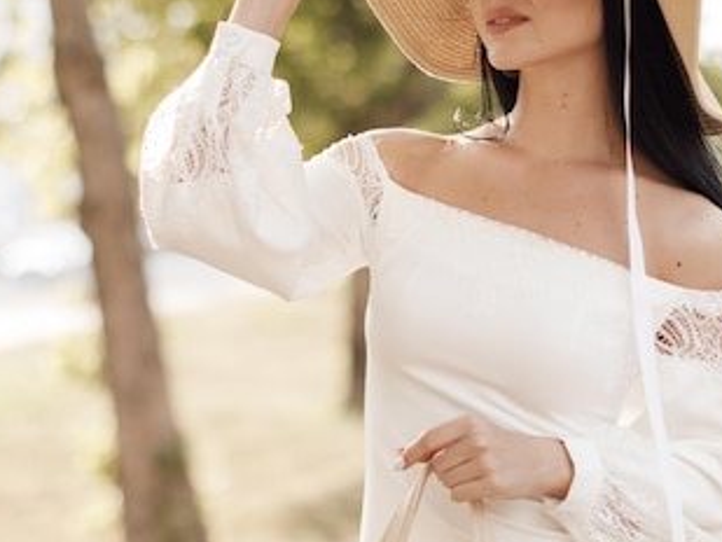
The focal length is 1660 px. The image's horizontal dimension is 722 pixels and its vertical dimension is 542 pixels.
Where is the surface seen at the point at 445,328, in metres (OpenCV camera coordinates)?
(0.12, 0.08, 2.30)

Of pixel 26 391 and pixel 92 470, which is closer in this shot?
pixel 92 470

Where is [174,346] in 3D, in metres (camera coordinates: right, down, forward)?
(-2.85, 1.16, 25.30)

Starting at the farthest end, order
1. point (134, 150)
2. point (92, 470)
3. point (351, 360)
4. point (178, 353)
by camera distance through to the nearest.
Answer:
point (178, 353) → point (351, 360) → point (134, 150) → point (92, 470)

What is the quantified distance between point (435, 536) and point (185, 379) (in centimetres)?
1854

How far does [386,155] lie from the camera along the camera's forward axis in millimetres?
2489

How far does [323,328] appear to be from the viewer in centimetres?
2848

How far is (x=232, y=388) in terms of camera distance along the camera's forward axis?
1950 cm

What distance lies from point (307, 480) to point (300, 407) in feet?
15.8

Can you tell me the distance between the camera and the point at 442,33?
2.82 metres

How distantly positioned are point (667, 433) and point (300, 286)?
0.55 meters

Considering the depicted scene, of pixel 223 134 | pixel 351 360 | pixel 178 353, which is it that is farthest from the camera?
pixel 178 353

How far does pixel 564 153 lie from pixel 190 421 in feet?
46.7

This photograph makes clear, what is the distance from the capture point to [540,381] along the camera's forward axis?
7.47 feet

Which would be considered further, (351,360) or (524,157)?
(351,360)

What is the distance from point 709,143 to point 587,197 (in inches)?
12.1

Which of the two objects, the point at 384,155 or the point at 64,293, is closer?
the point at 384,155

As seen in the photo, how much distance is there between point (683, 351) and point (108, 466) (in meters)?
7.54

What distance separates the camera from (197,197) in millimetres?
2187

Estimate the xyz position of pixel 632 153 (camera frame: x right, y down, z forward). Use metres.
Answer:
(0.41, -0.18, 2.53)

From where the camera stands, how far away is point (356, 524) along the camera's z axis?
10256 mm

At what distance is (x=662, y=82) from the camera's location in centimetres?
254

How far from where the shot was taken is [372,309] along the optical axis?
240cm
